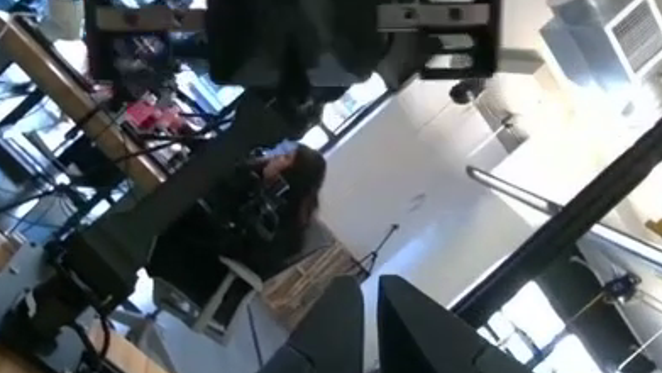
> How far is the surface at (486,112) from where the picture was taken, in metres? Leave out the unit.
5.192
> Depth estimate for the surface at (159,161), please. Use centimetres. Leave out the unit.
189.5
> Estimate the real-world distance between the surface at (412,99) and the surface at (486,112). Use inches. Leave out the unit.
28.0
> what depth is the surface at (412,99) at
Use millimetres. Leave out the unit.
5172
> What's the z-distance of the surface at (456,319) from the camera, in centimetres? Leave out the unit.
8.4
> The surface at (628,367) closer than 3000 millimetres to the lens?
no
